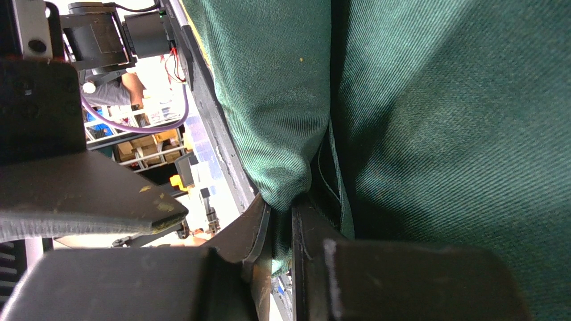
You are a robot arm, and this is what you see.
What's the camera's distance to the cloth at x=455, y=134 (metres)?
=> 0.069 metres
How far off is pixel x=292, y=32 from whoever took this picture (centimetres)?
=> 9.2 centimetres
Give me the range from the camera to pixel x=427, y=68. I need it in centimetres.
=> 7.0 centimetres
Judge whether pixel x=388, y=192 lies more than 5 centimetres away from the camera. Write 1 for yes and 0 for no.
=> 1
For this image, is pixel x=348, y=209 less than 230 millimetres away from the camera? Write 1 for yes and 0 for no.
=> 1
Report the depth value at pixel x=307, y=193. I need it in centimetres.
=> 12.8 centimetres
